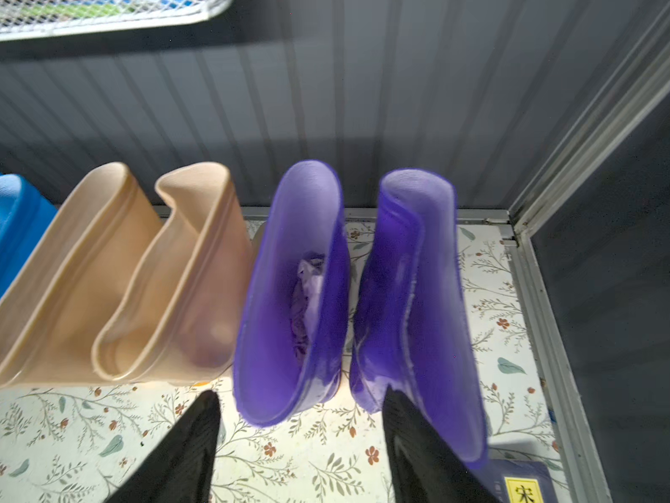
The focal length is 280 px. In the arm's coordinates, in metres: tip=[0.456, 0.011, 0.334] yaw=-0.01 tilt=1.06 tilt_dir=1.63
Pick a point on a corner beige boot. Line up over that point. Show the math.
Corner beige boot: pixel (31, 347)
Going straight down, the gripper lands at: (334, 438)
Offset right in the image ≈ -0.183 m
Offset up in the image ≈ 0.037 m
Image right, in the arm's axes = (cos(yaw), sin(yaw)) = (cos(-0.01), sin(-0.01)) = (1.000, -0.010)
Image up, in the arm's axes = (-sin(yaw), cos(yaw)) = (0.010, 1.000)
Move = offset right × image right + offset up × image up = -0.183 × (1.000, -0.010) + 0.037 × (0.010, 1.000) = (-0.183, 0.039) m
New position = tip + move = (0.456, 0.011) + (-0.183, 0.039) = (0.273, 0.050) m
Distance to move = √((-0.183)² + 0.039²) = 0.187 m
Lined up to begin with (within 0.02 m)? 0.187 ≥ 0.02, so no
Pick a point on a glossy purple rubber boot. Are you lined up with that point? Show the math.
Glossy purple rubber boot: pixel (414, 348)
Going straight down, the gripper lands at: (334, 438)
Offset right in the image ≈ 0.052 m
Offset up in the image ≈ 0.031 m
Image right, in the arm's axes = (cos(yaw), sin(yaw)) = (cos(-0.01), sin(-0.01)) = (1.000, -0.010)
Image up, in the arm's axes = (-sin(yaw), cos(yaw)) = (0.010, 1.000)
Move = offset right × image right + offset up × image up = 0.052 × (1.000, -0.010) + 0.031 × (0.010, 1.000) = (0.052, 0.030) m
New position = tip + move = (0.456, 0.011) + (0.052, 0.030) = (0.508, 0.041) m
Distance to move = √(0.052² + 0.030²) = 0.060 m
Lined up (within 0.02 m)? 0.060 ≥ 0.02, so no
